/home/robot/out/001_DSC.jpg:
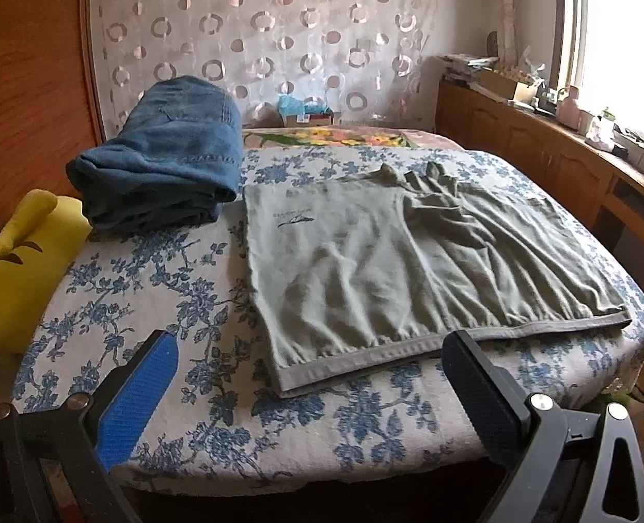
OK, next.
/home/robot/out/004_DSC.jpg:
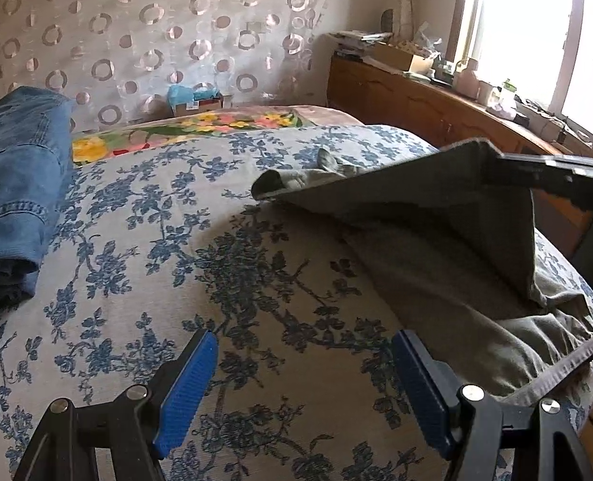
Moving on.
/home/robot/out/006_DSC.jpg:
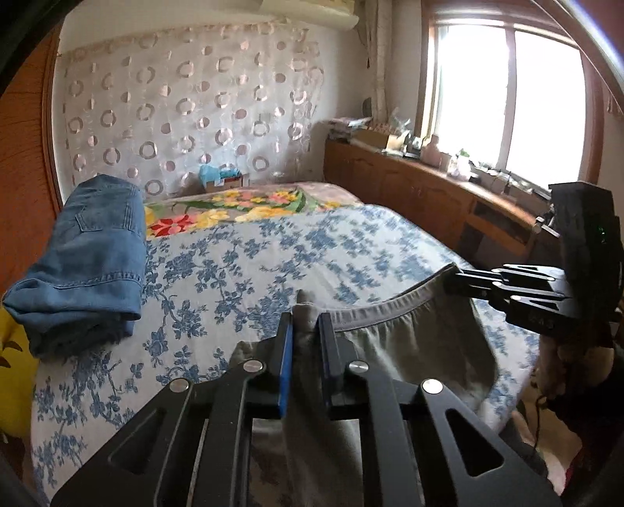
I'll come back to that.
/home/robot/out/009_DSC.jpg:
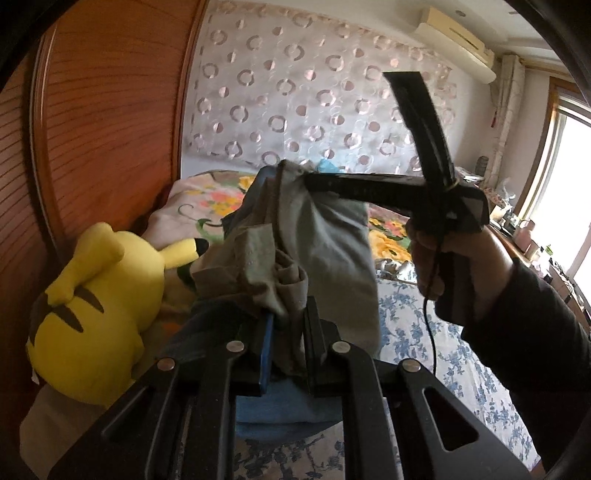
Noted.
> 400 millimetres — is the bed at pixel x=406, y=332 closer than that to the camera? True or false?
true
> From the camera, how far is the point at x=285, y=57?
1239 millimetres
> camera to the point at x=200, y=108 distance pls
1468 millimetres
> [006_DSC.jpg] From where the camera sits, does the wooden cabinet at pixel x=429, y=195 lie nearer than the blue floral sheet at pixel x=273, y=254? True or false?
false
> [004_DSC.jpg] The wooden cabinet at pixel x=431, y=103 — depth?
1289 millimetres
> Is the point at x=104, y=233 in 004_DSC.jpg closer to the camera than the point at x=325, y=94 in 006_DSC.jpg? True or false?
true
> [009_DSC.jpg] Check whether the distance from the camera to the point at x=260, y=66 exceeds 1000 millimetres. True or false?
true
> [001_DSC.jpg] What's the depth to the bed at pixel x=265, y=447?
152 millimetres
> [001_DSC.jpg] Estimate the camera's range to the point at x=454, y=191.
382 millimetres
